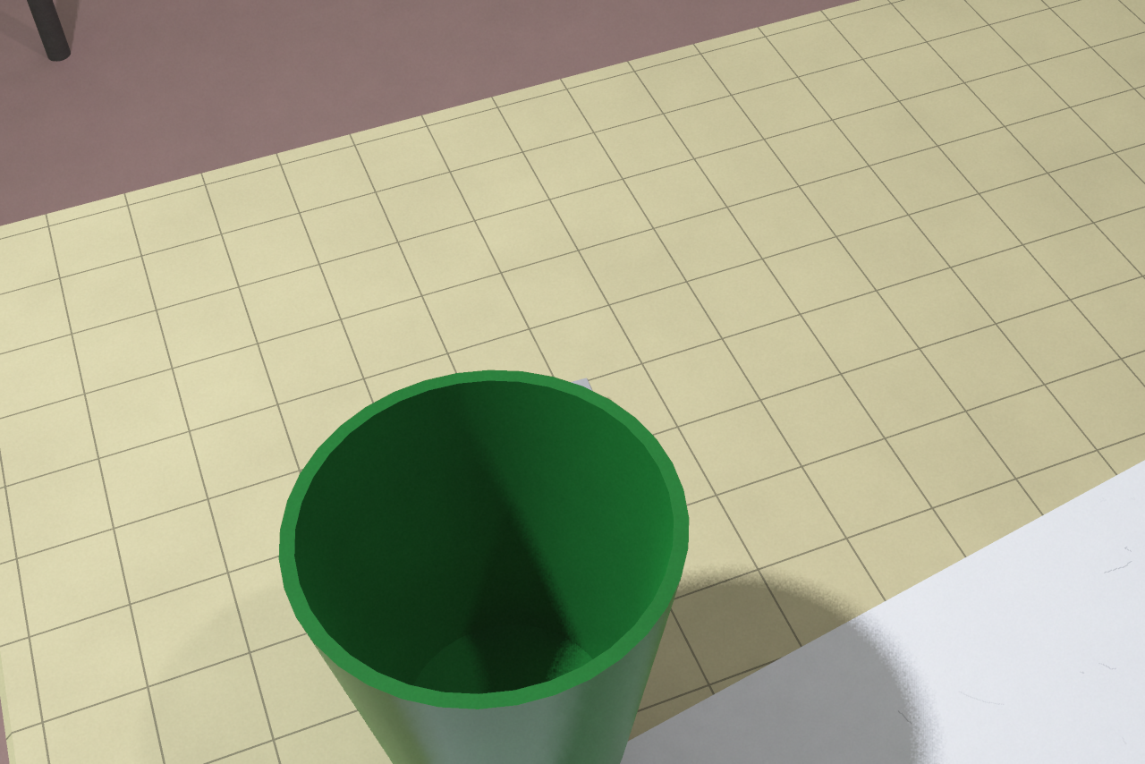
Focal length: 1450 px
The spot at (x=540, y=657) and the spot at (x=381, y=390): which of them is farther from the lens?
(1) the spot at (x=381, y=390)
(2) the spot at (x=540, y=657)
(1)

What's the camera's distance to the spot at (x=508, y=747)?
(1) 74.7 cm
(2) 27.3 cm
(3) 45.2 cm
(2)

10 cm: is the cup at (x=488, y=567) farther than that from the camera?
(1) No
(2) Yes
(2)

Calculate the distance from the spot at (x=508, y=747) to the cup at (x=488, y=567).
(1) 14.2 cm
(2) 2.0 cm
(3) 7.3 cm
(4) 3.8 cm
(3)

